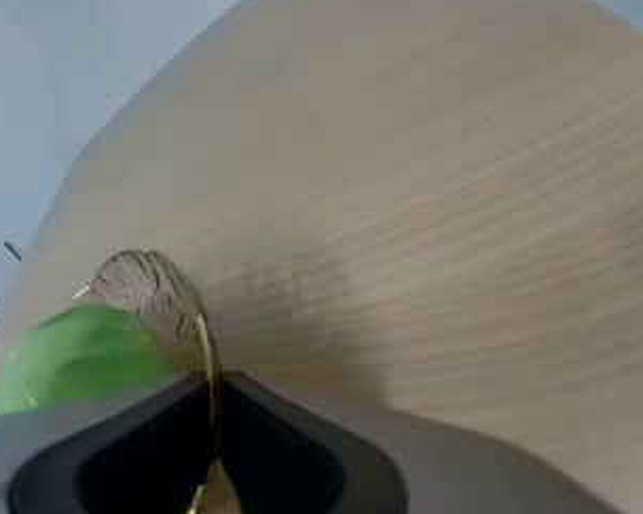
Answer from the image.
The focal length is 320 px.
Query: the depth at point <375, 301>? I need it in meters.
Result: 0.139 m
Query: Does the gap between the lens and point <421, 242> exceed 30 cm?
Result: no
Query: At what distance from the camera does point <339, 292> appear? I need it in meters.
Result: 0.149 m
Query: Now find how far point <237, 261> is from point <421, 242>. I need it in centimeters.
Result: 10.5 cm
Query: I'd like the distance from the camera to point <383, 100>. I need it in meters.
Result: 0.192 m
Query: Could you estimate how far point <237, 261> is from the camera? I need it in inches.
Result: 7.5 in
